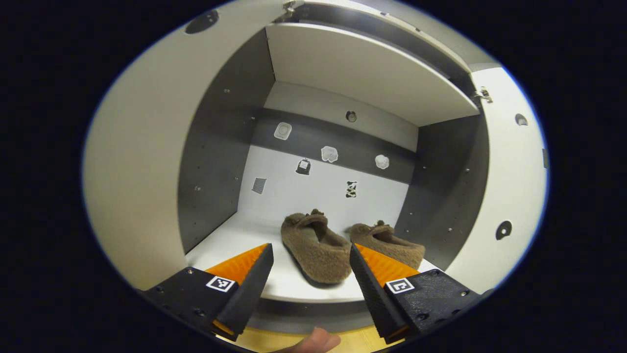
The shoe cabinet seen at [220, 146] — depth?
Around 21.2 centimetres.
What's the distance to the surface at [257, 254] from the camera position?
Looks like 11.5 centimetres.
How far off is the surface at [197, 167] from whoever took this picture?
I'd say 16.1 centimetres.
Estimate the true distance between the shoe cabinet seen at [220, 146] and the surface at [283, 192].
Approximately 21.9 centimetres.
